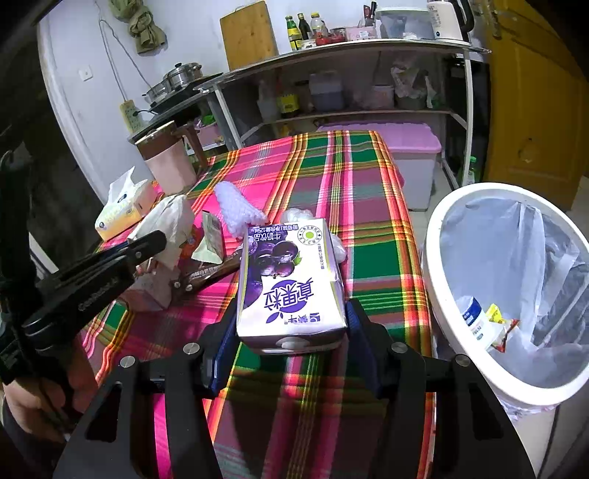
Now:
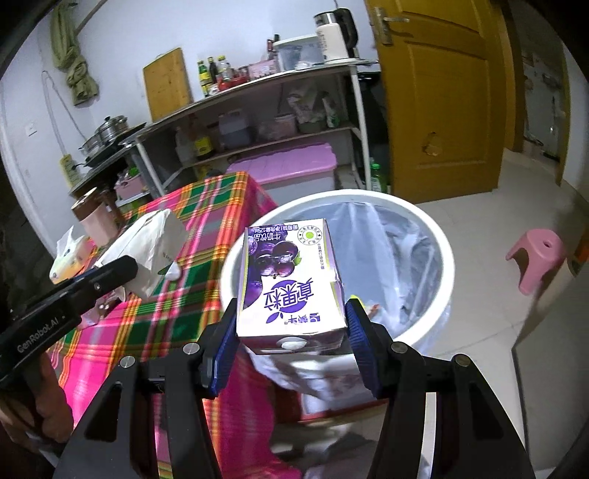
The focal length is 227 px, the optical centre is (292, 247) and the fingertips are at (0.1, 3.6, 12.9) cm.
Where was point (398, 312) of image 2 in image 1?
[531, 331]
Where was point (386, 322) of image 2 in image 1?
[516, 340]
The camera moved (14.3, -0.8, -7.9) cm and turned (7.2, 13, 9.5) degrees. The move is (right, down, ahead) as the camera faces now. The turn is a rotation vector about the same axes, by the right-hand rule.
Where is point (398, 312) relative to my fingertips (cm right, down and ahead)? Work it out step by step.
In image 1: (531, 331)
Lens distortion: too large to triangulate
Depth by eye ≈ 29.2 cm
Right of the camera ≈ 15.2 cm
Down from the camera ≈ 9.2 cm
From the fingertips = (right, down, depth) − fingertips = (15.2, 9.2, 29.2) − (0.1, 3.6, 12.9) = (15.1, 5.6, 16.3) cm
If I closed now, would that point be between the fingertips? no
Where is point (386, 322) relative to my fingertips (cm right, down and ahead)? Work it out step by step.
In image 1: (516, 340)
Lens distortion: too large to triangulate
Depth by eye ≈ 30.1 cm
Right of the camera ≈ 13.7 cm
Down from the camera ≈ 10.9 cm
From the fingertips = (right, down, depth) − fingertips = (13.7, 10.9, 30.1) − (0.1, 3.6, 12.9) = (13.6, 7.3, 17.2) cm
If I closed now, would that point be between the fingertips? no
